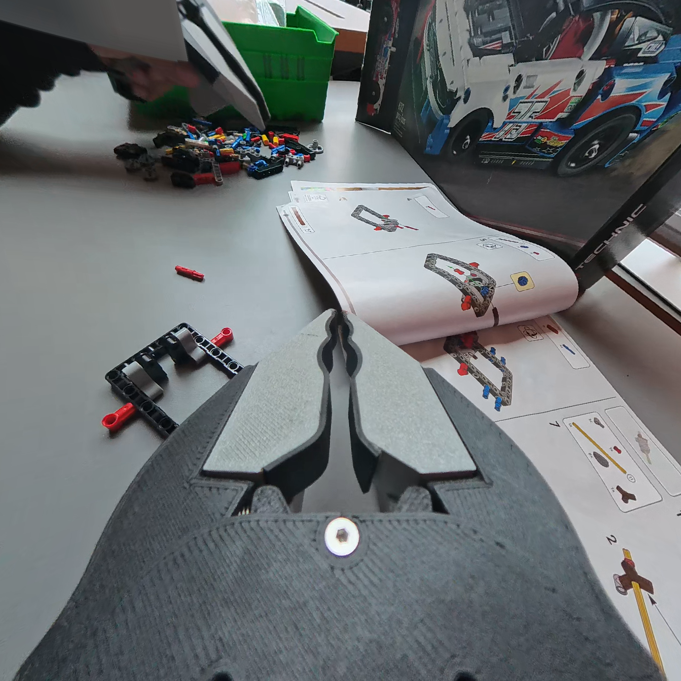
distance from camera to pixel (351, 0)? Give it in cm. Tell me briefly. Pixel (351, 0) has a depth from the camera of 283.6 cm.
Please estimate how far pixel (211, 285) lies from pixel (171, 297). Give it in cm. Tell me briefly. The distance separating pixel (211, 285) and pixel (171, 297) is roughly 3.0 cm.
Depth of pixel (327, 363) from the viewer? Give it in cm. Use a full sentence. The distance from the camera to pixel (327, 363) comes out to 12.2 cm.
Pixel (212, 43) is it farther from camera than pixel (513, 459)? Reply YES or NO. YES
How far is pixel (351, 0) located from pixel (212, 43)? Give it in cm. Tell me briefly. Pixel (351, 0) and pixel (212, 43) sit about 399.4 cm from each other.
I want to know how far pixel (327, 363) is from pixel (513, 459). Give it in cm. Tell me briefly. Straight-line distance, pixel (327, 363) to pixel (513, 459): 7.4 cm.
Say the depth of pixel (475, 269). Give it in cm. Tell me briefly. The depth of pixel (475, 269) is 21.4 cm.
